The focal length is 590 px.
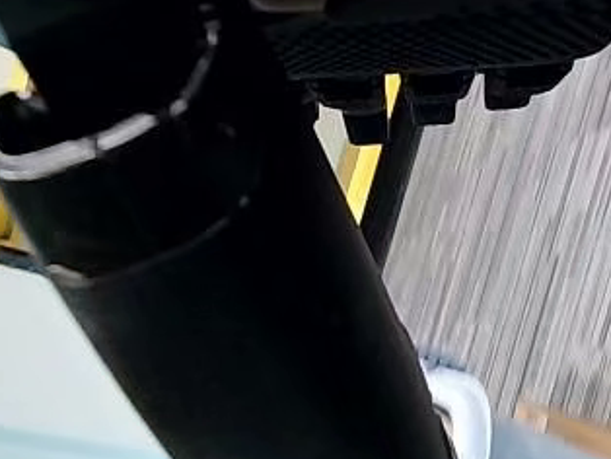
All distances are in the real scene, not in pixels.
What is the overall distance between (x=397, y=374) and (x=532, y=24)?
0.05 meters

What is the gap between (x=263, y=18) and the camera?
0.229 feet

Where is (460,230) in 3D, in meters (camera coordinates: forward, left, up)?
(1.606, -0.438, 0.000)

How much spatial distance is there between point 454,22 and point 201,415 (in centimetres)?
5.6

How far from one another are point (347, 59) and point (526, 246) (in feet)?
4.12

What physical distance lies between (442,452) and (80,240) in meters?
0.06

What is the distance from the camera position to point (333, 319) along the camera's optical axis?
6.4 centimetres

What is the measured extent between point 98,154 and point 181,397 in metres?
0.03

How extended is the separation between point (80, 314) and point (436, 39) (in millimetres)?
56

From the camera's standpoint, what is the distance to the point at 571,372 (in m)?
0.97

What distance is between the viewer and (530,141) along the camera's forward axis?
1.38m

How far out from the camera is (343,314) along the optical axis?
0.07 meters

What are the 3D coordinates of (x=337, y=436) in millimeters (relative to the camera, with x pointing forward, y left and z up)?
(67, -4, -24)

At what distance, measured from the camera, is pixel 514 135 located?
57.58 inches

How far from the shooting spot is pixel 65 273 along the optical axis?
6.0 cm

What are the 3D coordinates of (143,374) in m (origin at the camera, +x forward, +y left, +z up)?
(0.064, 0.017, -0.016)

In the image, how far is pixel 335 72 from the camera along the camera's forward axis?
0.297 feet

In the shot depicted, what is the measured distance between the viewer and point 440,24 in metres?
0.07
